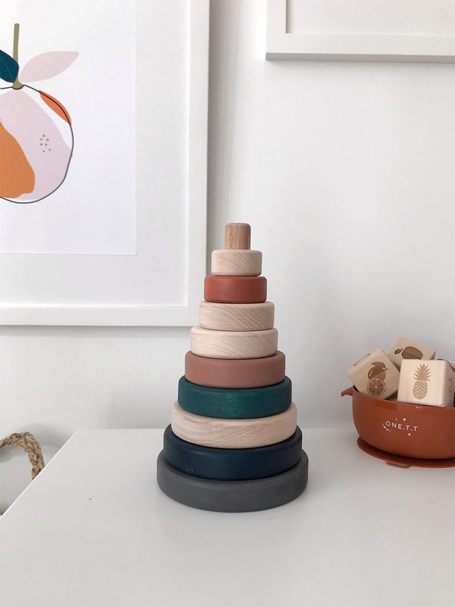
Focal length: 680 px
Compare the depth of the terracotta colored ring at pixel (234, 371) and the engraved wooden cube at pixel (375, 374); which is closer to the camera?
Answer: The terracotta colored ring.
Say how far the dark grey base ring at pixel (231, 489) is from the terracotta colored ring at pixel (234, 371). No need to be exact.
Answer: 8 centimetres.
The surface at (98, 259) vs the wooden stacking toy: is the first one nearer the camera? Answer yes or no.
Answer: No.
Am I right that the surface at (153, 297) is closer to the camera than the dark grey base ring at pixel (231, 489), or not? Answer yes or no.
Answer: No.
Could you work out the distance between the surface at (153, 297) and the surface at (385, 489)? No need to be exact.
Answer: 27 centimetres.
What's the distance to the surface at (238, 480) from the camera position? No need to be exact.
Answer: 47 centimetres.
